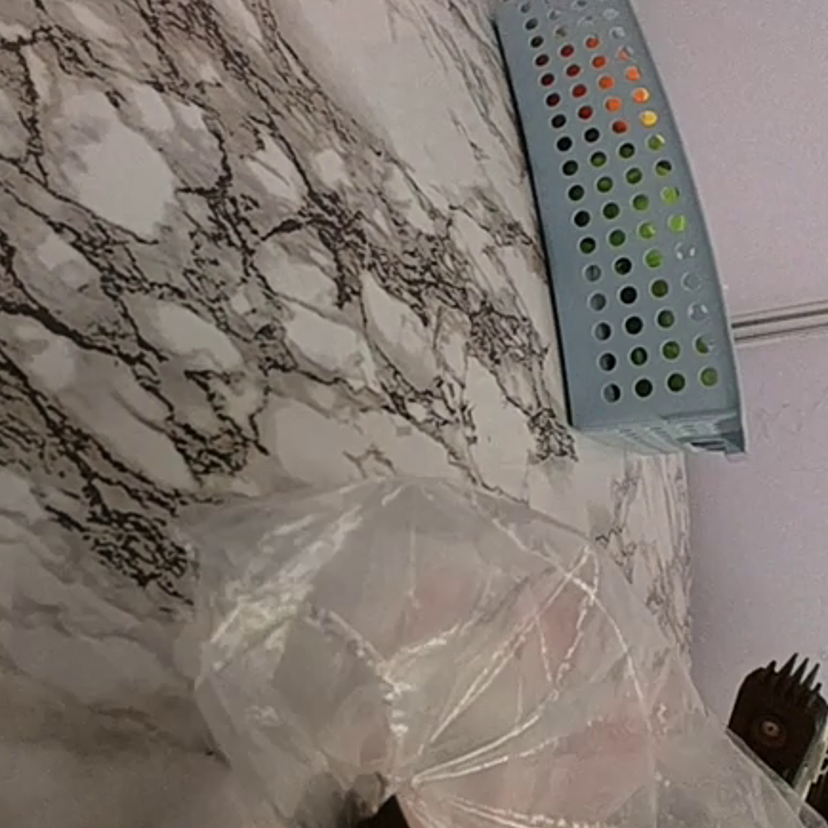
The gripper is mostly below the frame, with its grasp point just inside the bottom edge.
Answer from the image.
The basket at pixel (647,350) sits twenty-four centimetres from the gripper's fingertips.
